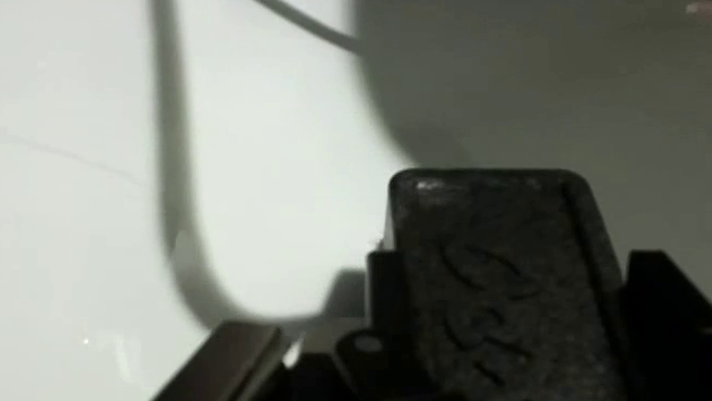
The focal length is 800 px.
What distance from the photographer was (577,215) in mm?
174

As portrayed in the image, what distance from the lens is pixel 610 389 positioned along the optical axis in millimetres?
142

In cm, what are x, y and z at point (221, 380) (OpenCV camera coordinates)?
(-1.9, 2.5, 11.1)

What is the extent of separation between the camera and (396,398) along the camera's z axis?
0.104 meters

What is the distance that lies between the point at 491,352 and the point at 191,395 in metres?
0.062

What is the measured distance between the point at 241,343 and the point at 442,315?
0.048m

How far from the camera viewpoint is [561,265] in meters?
0.166

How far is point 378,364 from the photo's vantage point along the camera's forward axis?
0.383 feet

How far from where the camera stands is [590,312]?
6.16 inches

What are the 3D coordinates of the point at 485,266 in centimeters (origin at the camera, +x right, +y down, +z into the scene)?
(2.7, 1.4, 16.5)

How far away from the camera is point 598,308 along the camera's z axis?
15.8 centimetres

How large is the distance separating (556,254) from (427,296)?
3.1cm

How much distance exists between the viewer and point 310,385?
0.393ft

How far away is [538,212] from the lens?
0.177m

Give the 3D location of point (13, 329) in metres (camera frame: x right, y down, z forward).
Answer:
(-0.094, 0.036, 0.221)
